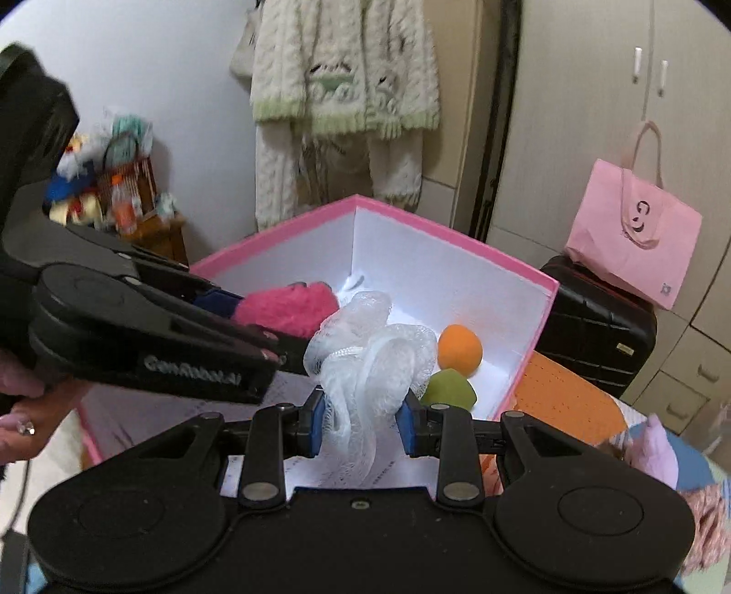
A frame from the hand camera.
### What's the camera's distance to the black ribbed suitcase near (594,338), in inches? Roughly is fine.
Around 26 in.

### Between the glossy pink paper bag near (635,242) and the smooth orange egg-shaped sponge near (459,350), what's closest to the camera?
The smooth orange egg-shaped sponge is the nearer one.

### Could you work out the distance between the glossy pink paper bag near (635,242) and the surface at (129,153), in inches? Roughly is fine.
About 58 in apart.

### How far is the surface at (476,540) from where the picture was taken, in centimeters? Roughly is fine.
The surface at (476,540) sits about 4 cm away.

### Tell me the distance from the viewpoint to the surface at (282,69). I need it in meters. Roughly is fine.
The depth is 0.61 m.

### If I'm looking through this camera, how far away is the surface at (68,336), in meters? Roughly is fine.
That's 0.06 m.

